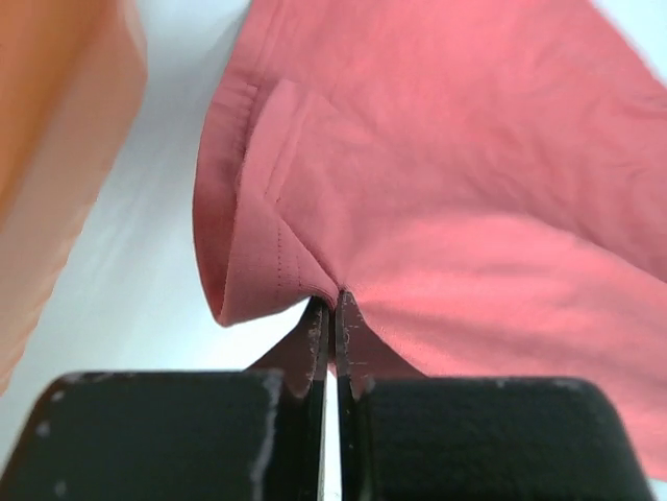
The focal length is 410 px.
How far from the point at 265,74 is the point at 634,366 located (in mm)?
311

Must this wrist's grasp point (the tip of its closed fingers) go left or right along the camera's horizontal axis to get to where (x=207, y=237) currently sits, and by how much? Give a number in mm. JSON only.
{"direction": "left", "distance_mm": 61}

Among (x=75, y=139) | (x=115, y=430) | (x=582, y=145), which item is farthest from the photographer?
(x=582, y=145)

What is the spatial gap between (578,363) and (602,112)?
0.173 meters

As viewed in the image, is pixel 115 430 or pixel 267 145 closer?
pixel 115 430

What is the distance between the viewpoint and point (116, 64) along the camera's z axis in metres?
0.201

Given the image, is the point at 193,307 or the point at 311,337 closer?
the point at 311,337

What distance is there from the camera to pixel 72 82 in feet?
0.630

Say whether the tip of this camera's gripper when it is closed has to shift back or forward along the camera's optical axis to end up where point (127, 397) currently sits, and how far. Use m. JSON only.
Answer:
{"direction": "back", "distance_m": 0.116}

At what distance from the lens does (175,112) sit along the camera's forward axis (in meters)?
0.222

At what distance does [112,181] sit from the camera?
21.8 centimetres

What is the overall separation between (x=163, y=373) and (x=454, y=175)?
9.36 inches

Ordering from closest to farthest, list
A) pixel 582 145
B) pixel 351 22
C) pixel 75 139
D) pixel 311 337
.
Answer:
pixel 311 337, pixel 75 139, pixel 351 22, pixel 582 145

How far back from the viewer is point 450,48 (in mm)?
246

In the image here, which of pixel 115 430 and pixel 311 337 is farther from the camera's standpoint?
pixel 311 337

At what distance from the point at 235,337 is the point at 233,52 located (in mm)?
163

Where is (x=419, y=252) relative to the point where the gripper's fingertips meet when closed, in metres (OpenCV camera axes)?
(0.051, -0.015, 0.084)

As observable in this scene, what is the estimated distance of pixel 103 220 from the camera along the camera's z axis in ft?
0.718

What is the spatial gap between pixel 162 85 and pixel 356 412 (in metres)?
0.224

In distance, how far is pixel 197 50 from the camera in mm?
220

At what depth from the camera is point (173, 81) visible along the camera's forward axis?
0.718 ft

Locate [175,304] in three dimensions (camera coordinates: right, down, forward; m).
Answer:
(-0.092, 0.033, 0.237)

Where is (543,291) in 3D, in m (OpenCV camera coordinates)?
(0.137, 0.029, 0.263)

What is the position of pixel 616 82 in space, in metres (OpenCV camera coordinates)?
(0.196, -0.113, 0.278)

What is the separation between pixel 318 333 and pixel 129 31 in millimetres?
189

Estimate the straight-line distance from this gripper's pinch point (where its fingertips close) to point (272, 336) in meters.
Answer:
0.122

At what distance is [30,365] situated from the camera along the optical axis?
0.719ft
